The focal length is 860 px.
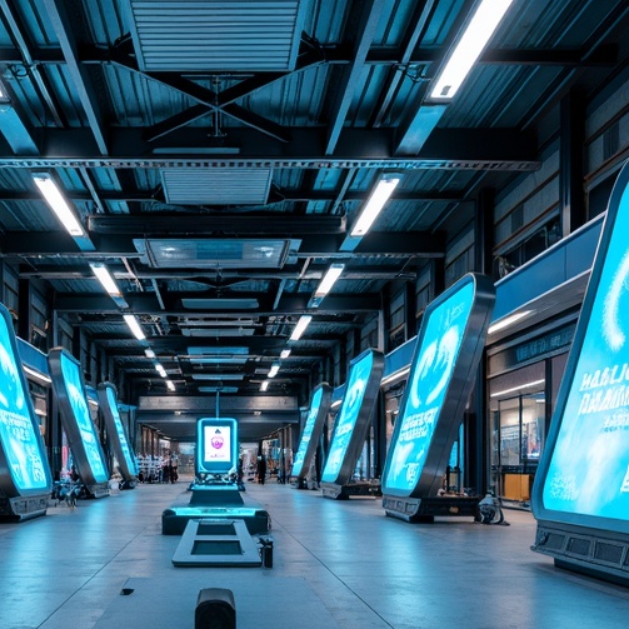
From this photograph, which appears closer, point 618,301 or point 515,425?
point 618,301

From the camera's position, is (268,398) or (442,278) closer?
(442,278)

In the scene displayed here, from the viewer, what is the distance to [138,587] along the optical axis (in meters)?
5.99

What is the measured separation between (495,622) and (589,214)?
33.7ft

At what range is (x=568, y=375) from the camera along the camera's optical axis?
28.1ft

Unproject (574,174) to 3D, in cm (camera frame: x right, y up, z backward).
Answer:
(406, 221, -1426)

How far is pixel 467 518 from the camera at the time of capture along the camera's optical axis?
14541 millimetres

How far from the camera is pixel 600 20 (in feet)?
39.7

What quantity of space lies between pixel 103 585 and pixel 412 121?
8.70 metres

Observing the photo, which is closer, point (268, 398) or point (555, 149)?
point (555, 149)

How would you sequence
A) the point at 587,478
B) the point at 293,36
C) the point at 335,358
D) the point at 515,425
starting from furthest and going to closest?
the point at 335,358 > the point at 515,425 > the point at 293,36 > the point at 587,478

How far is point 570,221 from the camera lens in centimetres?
1427

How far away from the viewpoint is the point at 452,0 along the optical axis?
11.1m

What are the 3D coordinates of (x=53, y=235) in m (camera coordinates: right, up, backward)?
(-6.44, 1.95, -20.59)

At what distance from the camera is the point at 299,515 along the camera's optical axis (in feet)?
49.4

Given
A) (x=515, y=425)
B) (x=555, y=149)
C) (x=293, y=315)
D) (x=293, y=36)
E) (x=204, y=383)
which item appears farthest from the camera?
(x=204, y=383)

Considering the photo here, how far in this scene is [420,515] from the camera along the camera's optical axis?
1351cm

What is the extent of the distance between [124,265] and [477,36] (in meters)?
14.2

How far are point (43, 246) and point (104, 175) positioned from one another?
171 inches

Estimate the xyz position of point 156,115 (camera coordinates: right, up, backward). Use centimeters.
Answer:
(-264, 332, -1420)

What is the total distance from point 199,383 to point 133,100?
128 ft

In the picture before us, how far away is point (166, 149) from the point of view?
13326mm

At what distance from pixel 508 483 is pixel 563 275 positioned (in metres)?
7.56
